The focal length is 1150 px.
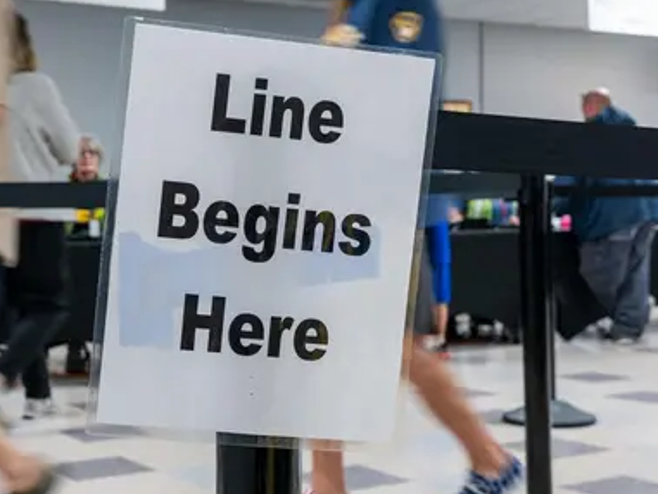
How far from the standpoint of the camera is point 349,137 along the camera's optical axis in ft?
2.28

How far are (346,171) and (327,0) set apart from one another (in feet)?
30.5

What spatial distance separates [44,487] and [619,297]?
14.2ft

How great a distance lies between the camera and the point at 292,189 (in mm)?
681

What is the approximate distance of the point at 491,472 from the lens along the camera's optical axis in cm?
243

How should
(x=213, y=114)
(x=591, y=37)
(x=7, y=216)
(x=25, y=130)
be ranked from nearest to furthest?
1. (x=213, y=114)
2. (x=7, y=216)
3. (x=25, y=130)
4. (x=591, y=37)

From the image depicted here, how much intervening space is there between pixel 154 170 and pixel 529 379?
61.7 inches

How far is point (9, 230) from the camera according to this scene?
188cm

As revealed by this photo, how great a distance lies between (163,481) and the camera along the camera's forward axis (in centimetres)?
284

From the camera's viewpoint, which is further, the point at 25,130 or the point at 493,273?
the point at 493,273

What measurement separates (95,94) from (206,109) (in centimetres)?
845

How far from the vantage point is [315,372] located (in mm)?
700

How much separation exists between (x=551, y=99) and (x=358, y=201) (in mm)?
11095

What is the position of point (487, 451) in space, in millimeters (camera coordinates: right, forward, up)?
(314, 2392, -409)

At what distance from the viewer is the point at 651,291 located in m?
7.19

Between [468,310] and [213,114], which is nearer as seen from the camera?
[213,114]

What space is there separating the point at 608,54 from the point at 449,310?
6890 mm

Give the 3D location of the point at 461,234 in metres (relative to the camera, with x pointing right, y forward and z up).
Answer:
(0.67, 6.04, 0.07)

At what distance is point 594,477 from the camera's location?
2970 millimetres

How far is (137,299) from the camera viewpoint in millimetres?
663

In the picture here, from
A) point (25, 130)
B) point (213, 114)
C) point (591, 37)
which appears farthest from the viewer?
point (591, 37)

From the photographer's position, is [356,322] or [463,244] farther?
[463,244]

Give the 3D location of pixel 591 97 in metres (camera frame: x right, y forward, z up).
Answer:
(1.41, 6.43, 0.81)
